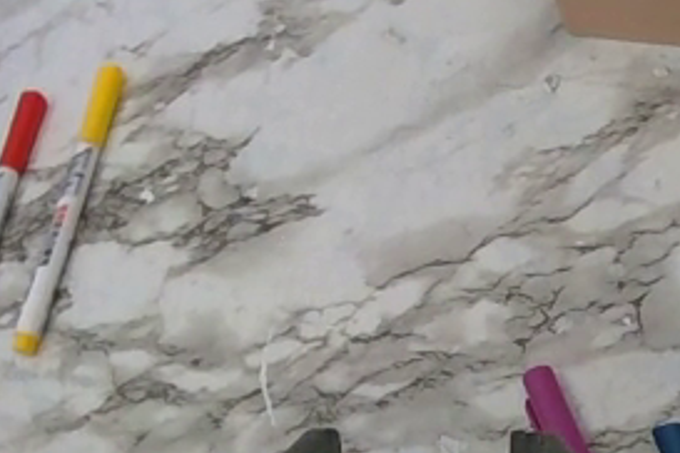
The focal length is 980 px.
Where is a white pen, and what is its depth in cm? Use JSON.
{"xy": [108, 83], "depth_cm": 45.1}
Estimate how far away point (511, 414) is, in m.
0.329
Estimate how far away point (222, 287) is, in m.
0.393
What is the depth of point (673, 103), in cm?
35.1
